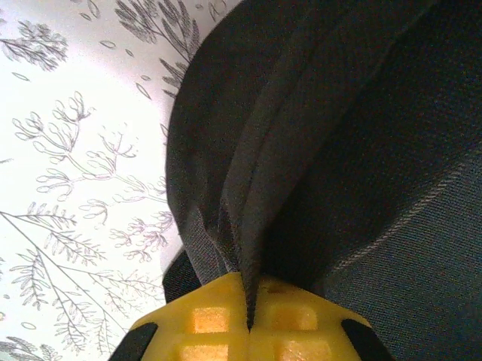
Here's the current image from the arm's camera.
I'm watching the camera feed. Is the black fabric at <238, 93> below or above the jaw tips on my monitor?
above
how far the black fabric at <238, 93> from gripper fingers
0.084 metres
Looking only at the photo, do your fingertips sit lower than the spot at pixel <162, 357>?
no
